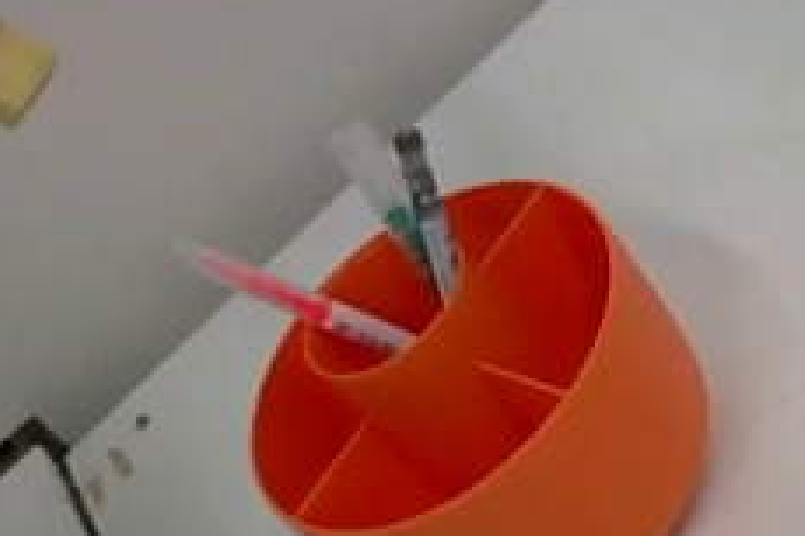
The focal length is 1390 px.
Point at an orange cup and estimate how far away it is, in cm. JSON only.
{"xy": [498, 474], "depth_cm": 41.1}
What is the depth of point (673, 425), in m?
0.456
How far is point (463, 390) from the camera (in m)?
0.440
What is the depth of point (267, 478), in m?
0.469
